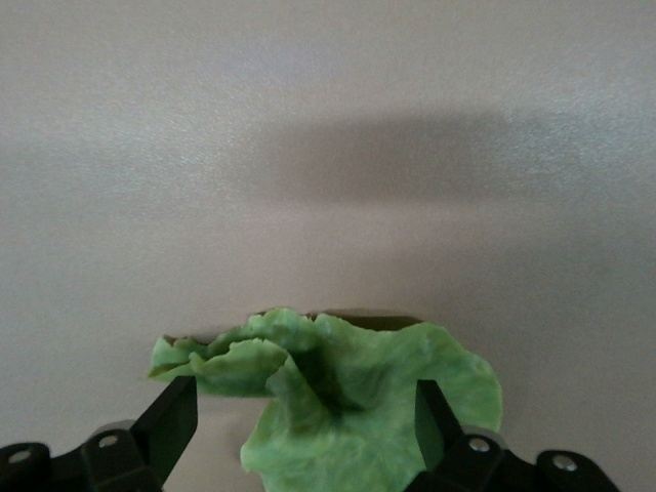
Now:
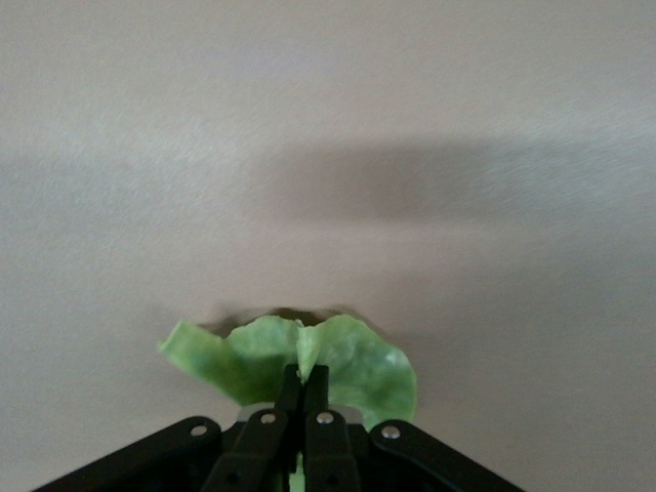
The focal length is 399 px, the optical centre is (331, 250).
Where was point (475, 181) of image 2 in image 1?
[557, 113]
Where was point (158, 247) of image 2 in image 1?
[216, 193]
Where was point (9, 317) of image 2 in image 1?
[62, 272]
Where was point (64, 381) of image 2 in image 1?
[119, 339]
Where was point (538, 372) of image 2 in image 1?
[617, 320]
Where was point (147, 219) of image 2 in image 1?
[203, 163]
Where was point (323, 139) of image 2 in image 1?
[393, 70]
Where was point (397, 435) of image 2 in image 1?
on the gripper
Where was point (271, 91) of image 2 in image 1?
[337, 17]
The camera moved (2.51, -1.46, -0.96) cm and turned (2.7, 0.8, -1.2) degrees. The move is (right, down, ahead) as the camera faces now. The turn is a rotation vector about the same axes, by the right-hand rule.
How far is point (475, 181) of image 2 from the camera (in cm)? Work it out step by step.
Match in image 1: (557, 113)
Lens distortion: small
Without the rotation = (557, 113) rotated by (-2.7, -0.8, 1.2) degrees = (549, 139)
Disparity in x = 549 - 475 = 74 px
Pixels from centre = 549 - 331 = 218 px
Depth = (focal length × move right - pixels from centre × move ahead) / disparity = (399 × 2.51 - 218 × (-0.96)) / 74 = (1001.49 - (-209.28)) / 74 = 1210.77 / 74 = 16.4 cm
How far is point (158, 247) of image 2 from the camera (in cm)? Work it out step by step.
Match in image 1: (216, 193)
Lens distortion: small
Without the rotation = (216, 193) rotated by (-2.7, -0.8, 1.2) degrees = (212, 209)
Disparity in x = 212 - 158 = 54 px
Pixels from centre = 212 - 331 = -119 px
Depth = (focal length × move right - pixels from centre × move ahead) / disparity = (399 × 2.51 - (-119) × (-0.96)) / 54 = (1001.49 - 114.24) / 54 = 887.25 / 54 = 16.4 cm
